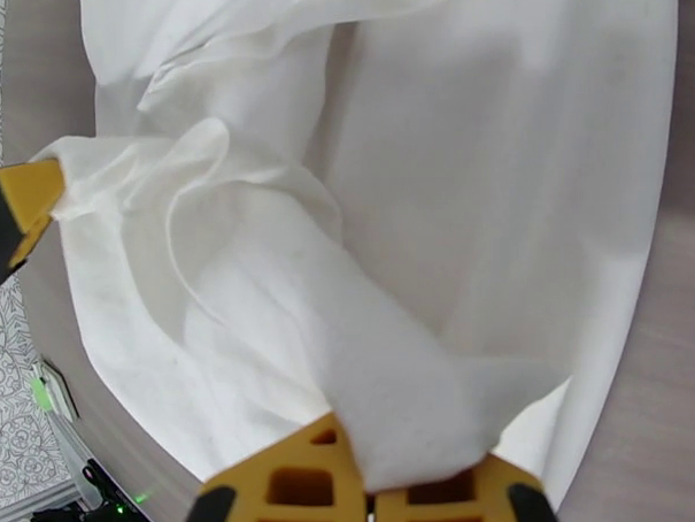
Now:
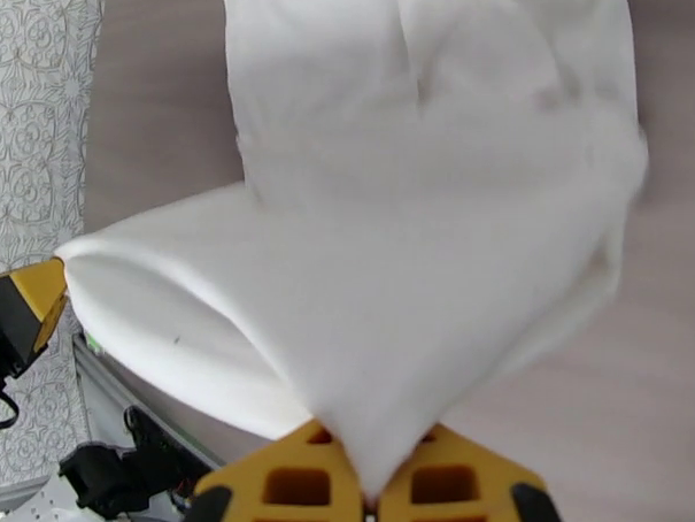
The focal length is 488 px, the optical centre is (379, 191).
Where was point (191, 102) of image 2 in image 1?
hidden
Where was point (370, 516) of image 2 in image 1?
on the gripper
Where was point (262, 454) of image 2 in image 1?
on the gripper
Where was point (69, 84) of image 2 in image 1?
out of view
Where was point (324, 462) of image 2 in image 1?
on the gripper
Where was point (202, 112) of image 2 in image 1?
hidden
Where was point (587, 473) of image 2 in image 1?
out of view
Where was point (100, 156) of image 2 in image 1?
hidden
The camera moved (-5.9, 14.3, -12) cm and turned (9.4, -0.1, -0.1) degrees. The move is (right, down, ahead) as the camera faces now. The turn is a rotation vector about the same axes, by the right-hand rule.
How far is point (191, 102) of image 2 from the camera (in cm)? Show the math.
Match in image 1: hidden, so can't triangulate
Depth by eye ≈ 42.6 cm
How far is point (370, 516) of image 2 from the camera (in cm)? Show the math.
Match in image 1: it moves with the camera, so can't triangulate
Depth by eye ≈ 6.2 cm
